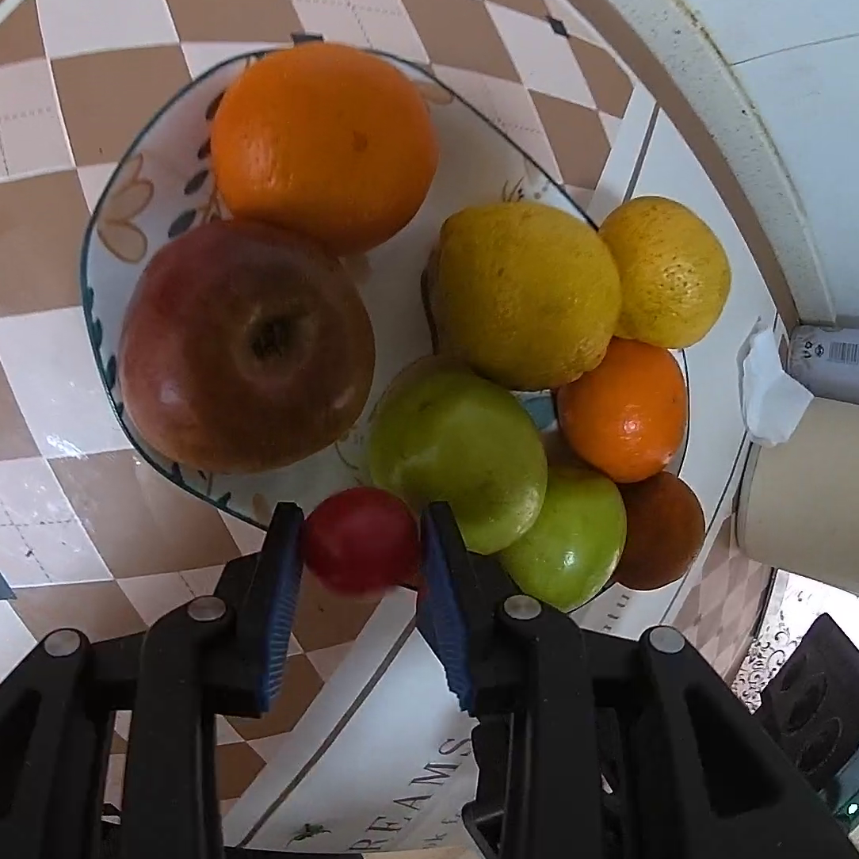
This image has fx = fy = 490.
Question: A scanner reads this picture one horizontal line at a time, beginning with the bottom line. Which of the brownish-red apple or the small red tomato seen at (361, 545) does it reach first?
A. the small red tomato B. the brownish-red apple
Answer: A. the small red tomato

Question: If the brownish-red apple were shoved to the right across the picture, would it head toward the middle or the edge?
A. the edge B. the middle
Answer: B. the middle

Question: If you swept your eyes down from the top edge of the picture, which of the brownish-red apple or the small red tomato seen at (361, 545) would you come to first?
A. the small red tomato B. the brownish-red apple
Answer: B. the brownish-red apple

